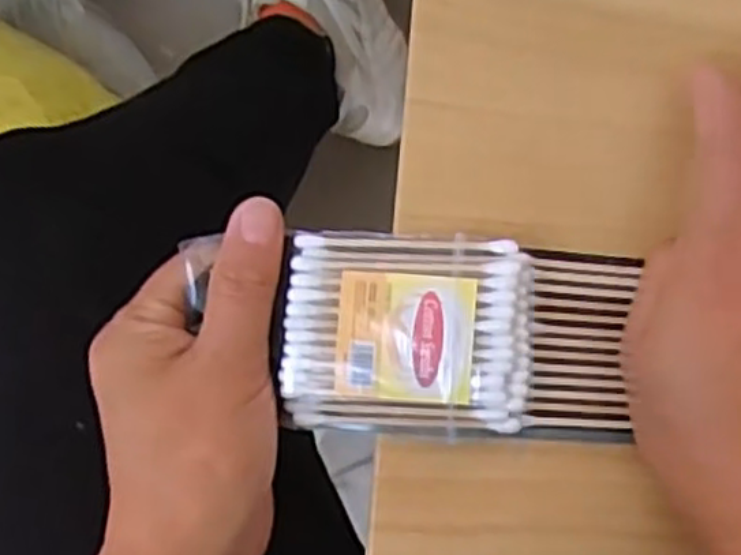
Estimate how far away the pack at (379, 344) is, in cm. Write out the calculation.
Edge pixels: (189, 326), (531, 337)
True size ≈ 10.8 cm
Size in pixels = √((531 − 189)² + (337 − 326)²) = 342 px
Focal length ≈ 930 px
Distance = focal length × true size / size in pixels = 930 × 10.8 / 342 = 29.4 cm
